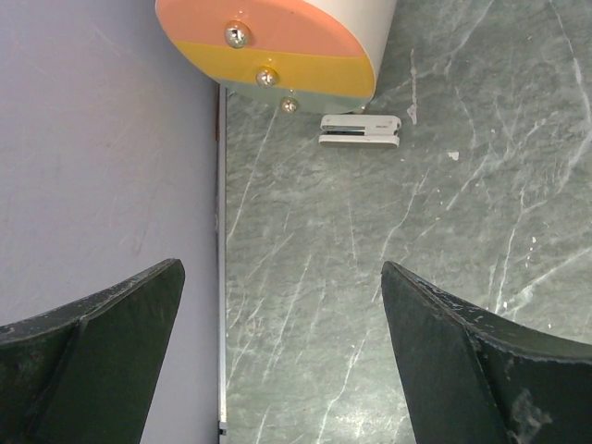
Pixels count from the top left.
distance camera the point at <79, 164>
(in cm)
34.8 cm
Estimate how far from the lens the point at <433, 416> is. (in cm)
10.2 cm
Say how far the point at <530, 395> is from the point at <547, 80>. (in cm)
49.8 cm
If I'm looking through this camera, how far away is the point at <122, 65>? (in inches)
16.1 in
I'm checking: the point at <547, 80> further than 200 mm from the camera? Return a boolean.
True
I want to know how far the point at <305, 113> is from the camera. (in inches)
20.7 in
